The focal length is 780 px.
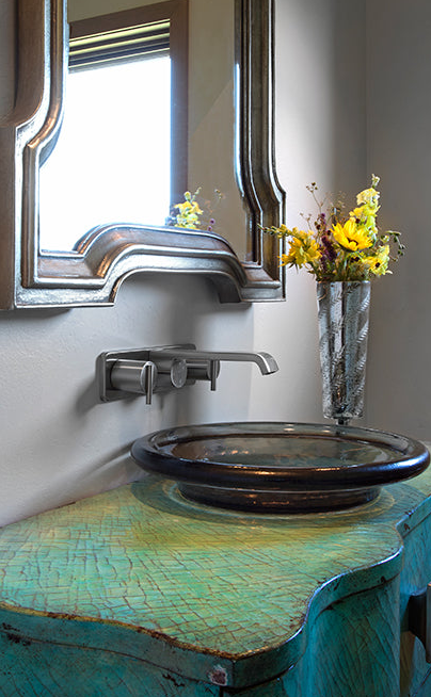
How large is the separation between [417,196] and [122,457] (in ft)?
3.96

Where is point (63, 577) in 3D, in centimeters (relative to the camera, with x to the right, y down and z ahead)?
(-15, 22, 76)

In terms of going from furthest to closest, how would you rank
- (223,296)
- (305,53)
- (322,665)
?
(305,53) > (223,296) > (322,665)

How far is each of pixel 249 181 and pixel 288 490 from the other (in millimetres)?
736

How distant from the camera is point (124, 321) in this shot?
116cm

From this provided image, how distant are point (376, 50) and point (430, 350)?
2.62 ft

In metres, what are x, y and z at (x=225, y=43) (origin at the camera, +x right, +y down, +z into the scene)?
(0.02, -0.54, 1.39)

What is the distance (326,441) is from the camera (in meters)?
1.23

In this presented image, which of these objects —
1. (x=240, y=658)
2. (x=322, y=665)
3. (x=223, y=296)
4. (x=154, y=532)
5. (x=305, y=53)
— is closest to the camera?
(x=240, y=658)

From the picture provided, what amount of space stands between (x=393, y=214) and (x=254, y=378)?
0.75 m

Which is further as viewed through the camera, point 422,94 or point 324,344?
point 422,94

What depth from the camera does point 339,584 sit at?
77 centimetres

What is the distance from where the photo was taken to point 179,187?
4.11 ft

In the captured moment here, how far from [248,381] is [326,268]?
27cm

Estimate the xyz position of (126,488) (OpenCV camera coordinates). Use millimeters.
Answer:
(-128, 202, 1128)

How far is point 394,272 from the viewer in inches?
80.3

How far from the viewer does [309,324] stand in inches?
70.6

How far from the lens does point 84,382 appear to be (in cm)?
107

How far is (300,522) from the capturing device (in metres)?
0.95

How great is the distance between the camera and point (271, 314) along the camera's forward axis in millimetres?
1618

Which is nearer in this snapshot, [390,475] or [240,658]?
[240,658]

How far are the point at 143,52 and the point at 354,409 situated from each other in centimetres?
77
